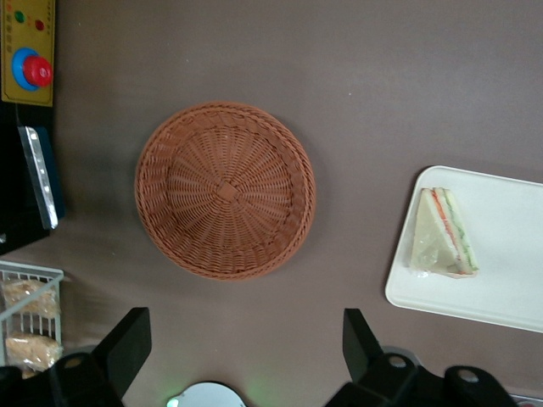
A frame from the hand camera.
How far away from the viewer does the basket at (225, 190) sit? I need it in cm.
Depth: 56.9 cm.
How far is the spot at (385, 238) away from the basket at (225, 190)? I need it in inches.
I'd say 11.6 in.
